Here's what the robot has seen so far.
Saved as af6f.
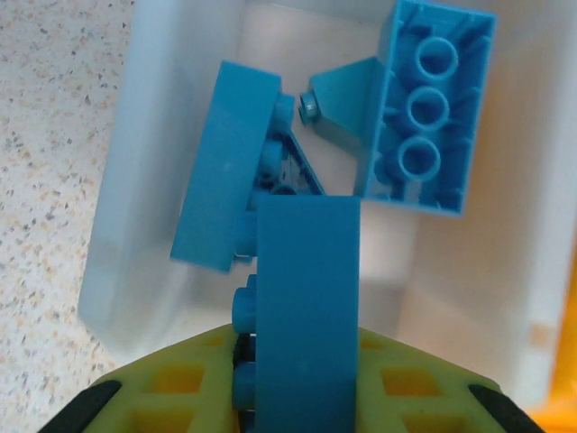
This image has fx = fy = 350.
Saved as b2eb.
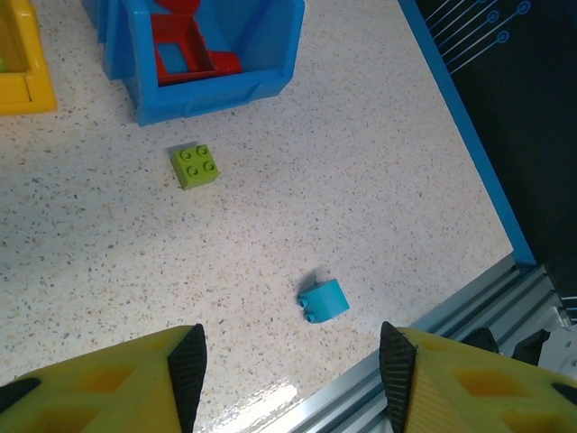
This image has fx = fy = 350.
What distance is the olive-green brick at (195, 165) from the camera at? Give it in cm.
31.3

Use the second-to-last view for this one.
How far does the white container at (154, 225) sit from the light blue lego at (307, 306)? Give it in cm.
5.8

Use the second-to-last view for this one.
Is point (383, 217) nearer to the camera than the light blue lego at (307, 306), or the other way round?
light blue lego at (307, 306)

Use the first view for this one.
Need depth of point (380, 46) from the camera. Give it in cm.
12.4

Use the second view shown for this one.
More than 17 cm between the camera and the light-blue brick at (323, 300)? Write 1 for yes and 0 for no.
1

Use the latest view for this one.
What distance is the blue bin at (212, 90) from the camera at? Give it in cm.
30.0

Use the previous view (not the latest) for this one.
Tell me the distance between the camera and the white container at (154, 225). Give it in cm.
10.3

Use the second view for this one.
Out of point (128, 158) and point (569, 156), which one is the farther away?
point (569, 156)

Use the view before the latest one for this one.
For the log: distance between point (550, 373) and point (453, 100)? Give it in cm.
8.2

